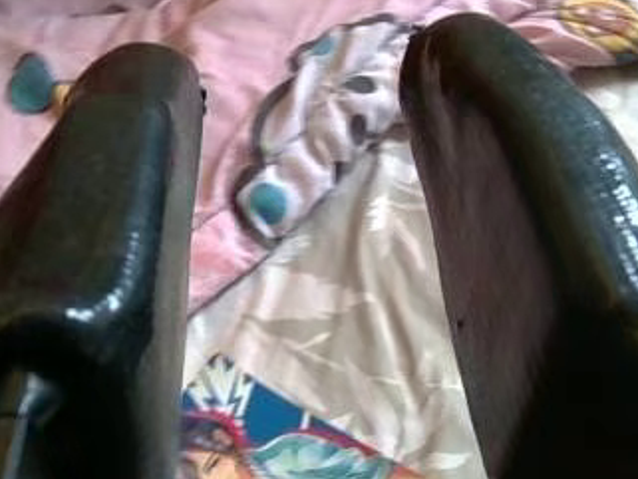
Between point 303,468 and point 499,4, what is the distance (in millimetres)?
411

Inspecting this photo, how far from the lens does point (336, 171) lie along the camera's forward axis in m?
0.549

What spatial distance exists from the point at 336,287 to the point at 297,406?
0.316ft

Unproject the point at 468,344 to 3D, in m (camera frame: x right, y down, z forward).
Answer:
(0.016, 0.012, 0.090)

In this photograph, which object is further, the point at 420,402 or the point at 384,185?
the point at 384,185

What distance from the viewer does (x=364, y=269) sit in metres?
0.519

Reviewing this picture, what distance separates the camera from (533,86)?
0.245ft

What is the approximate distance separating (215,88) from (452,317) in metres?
0.492

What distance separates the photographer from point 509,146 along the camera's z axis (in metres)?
0.071

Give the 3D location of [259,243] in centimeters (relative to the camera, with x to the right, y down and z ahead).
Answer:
(-4.1, 0.3, 52.0)

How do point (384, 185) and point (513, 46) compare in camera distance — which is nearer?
point (513, 46)

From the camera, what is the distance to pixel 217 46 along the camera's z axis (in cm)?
58.7

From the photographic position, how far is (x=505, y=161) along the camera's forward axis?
0.234 feet

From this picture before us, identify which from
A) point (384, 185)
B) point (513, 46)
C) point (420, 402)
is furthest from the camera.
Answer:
point (384, 185)

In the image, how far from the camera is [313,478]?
413mm

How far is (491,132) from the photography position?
2.90 inches

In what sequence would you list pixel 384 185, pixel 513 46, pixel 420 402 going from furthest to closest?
pixel 384 185, pixel 420 402, pixel 513 46

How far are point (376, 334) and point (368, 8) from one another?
277 mm

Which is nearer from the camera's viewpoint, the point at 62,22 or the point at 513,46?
the point at 513,46

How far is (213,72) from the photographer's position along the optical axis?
1.877 feet

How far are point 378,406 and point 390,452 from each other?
2.8 centimetres

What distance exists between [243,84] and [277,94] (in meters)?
0.027

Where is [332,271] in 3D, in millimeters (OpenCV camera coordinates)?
(7, 21, 519)
